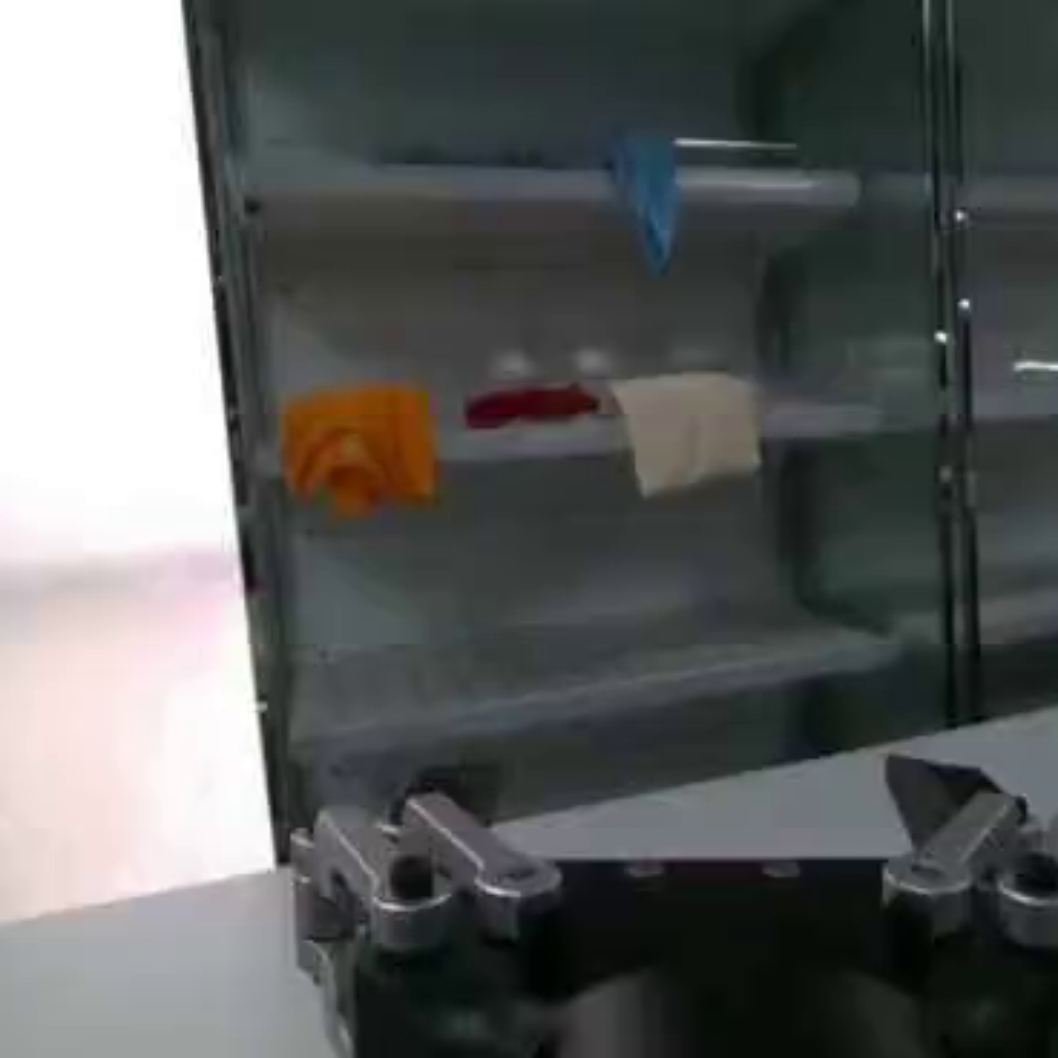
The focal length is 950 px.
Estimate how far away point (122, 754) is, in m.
1.65
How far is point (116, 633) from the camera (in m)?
1.64
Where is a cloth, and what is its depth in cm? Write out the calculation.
Position in the image: (688, 412)
Endpoints: (680, 375), (701, 482)
Apparent size = sqrt((701 - 680)^2 + (482 - 375)^2) = 109 px
Actual size: about 15.2 cm
Depth = focal length * actual size / apparent size = 950 * 15.2 / 109 = 132.5 cm
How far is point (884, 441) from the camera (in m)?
1.48
